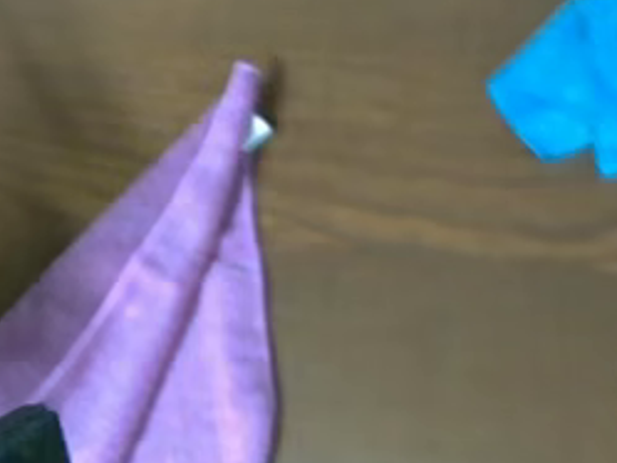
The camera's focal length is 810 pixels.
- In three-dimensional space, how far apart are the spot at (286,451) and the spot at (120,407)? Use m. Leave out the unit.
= 0.095
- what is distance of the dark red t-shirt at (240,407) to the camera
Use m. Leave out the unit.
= no dark red t-shirt visible
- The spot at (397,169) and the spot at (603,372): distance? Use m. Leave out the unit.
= 0.166
